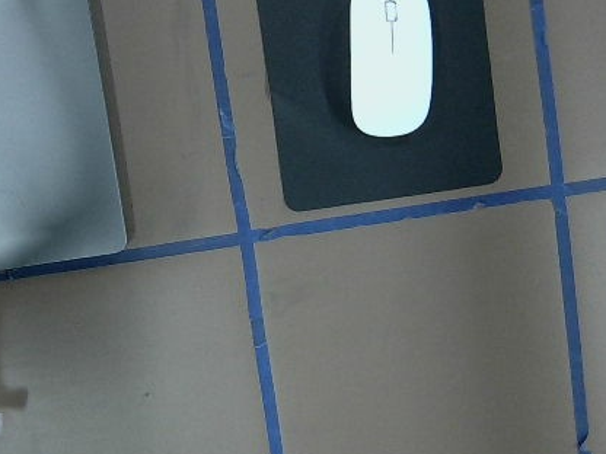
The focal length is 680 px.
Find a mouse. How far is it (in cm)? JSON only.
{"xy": [389, 6], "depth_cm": 47.1}
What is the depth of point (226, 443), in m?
0.524
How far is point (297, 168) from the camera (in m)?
0.501
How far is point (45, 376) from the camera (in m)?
0.518
